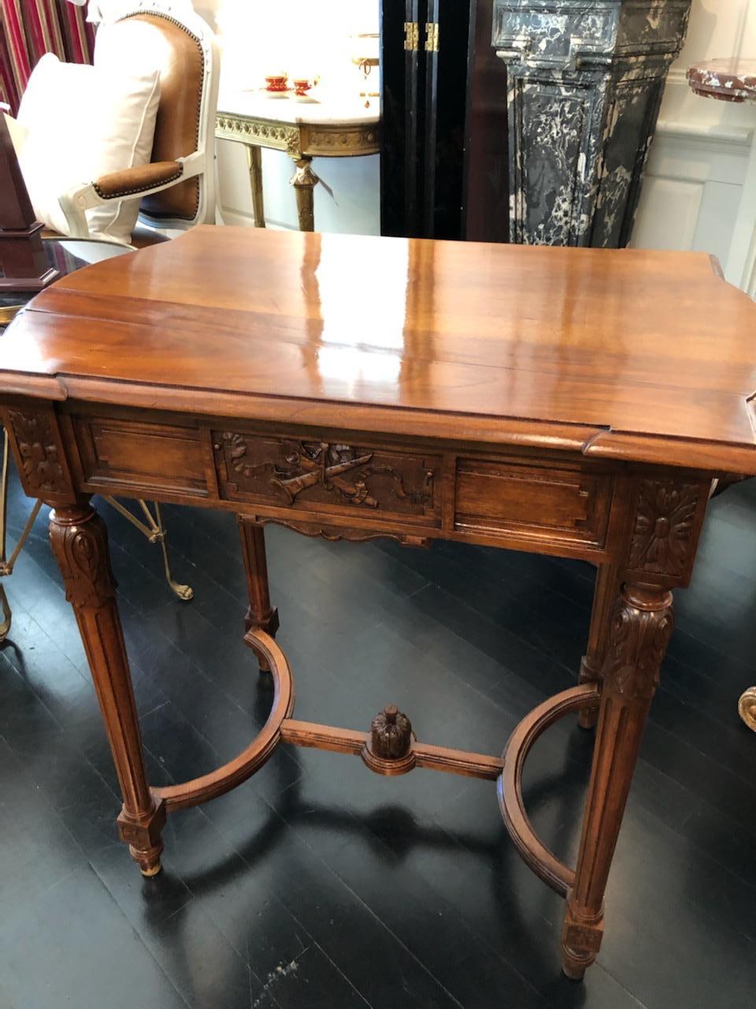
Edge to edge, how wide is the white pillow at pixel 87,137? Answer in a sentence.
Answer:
It's about 0.4 metres across.
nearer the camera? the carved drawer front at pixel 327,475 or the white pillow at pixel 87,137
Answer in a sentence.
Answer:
That's the carved drawer front.
